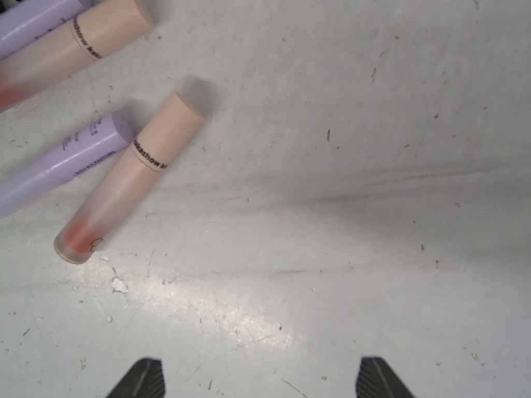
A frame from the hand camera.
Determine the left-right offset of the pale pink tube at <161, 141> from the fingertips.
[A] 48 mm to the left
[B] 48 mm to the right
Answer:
[A]
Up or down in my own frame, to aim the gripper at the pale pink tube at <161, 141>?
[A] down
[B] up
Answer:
[B]
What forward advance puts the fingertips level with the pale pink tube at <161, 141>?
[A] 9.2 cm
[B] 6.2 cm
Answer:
[A]
